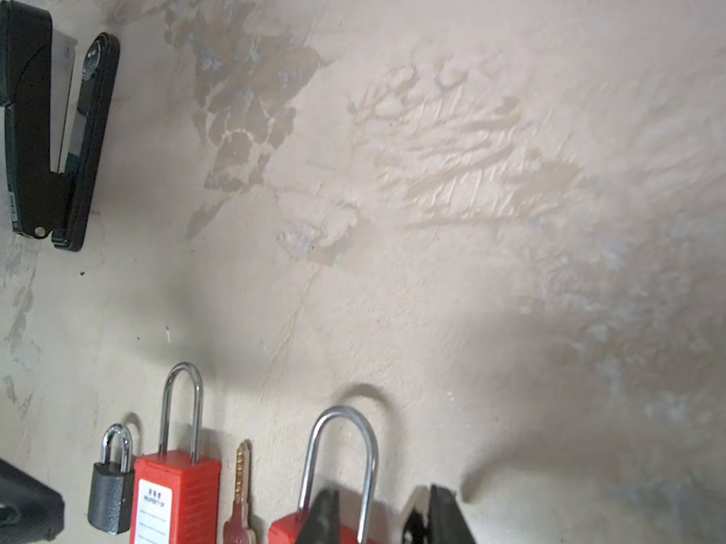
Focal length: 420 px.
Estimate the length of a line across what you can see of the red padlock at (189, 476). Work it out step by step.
True span ≈ 4.0 cm
Edges: (135, 473), (219, 478)
Span in pixels = √((219 − 135)² + (478 − 473)²) = 84 px
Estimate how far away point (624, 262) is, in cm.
11.4
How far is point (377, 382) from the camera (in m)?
0.15
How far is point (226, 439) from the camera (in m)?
0.20
